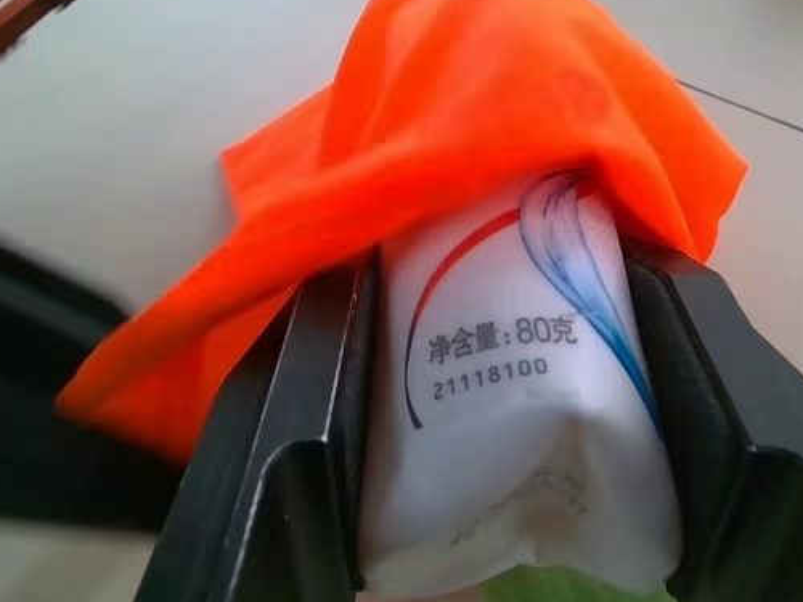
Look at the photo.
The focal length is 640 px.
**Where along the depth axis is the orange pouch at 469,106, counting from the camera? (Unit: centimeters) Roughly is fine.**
8

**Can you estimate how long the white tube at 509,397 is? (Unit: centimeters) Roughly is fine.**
4

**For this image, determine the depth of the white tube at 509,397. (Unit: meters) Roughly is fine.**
0.06

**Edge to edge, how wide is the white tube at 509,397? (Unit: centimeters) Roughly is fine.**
3

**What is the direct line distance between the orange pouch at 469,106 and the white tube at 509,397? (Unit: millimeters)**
37

